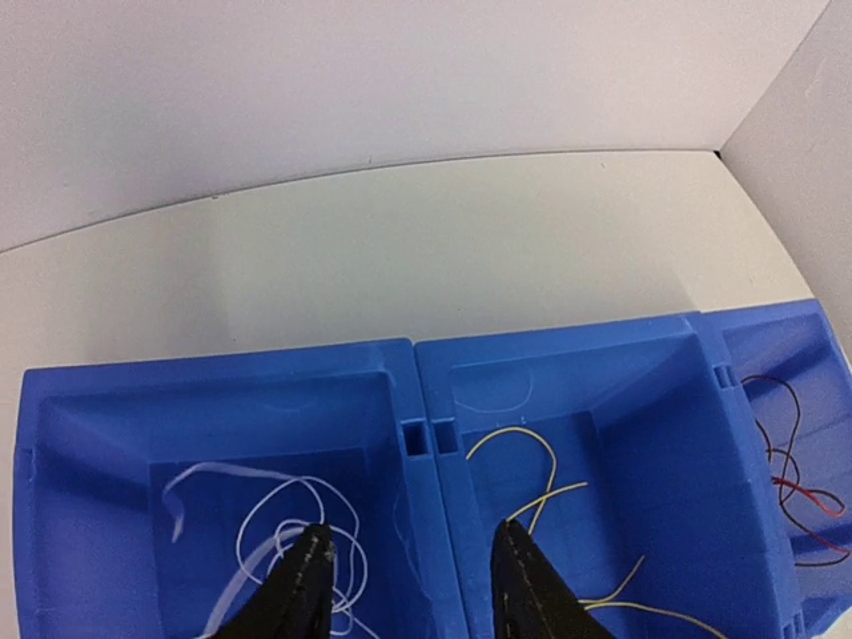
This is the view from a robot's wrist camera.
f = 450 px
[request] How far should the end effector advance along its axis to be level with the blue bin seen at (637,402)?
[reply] Roughly 131 mm
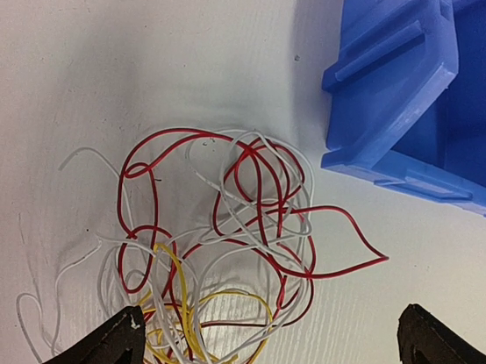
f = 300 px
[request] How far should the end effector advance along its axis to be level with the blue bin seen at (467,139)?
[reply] Roughly 153 mm
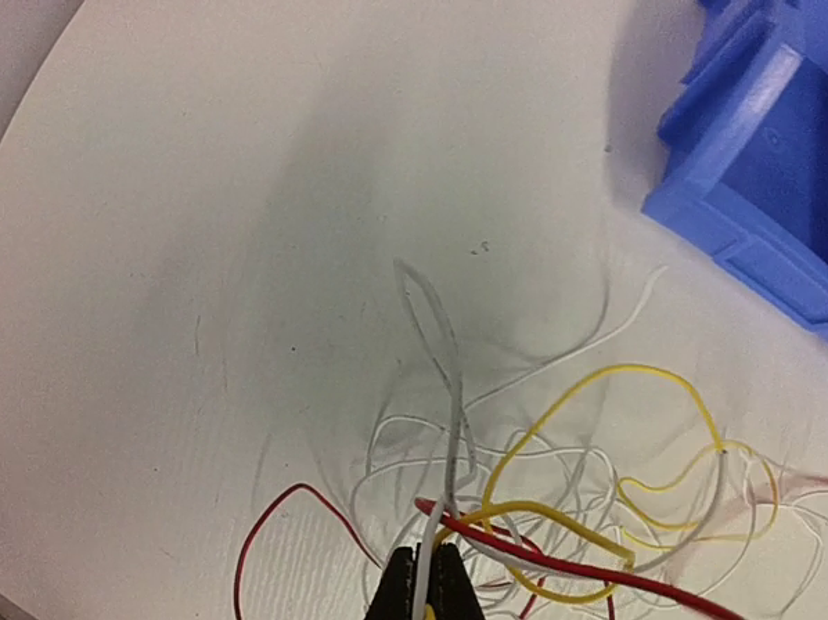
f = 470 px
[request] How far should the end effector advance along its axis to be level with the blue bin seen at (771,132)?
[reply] Roughly 186 mm
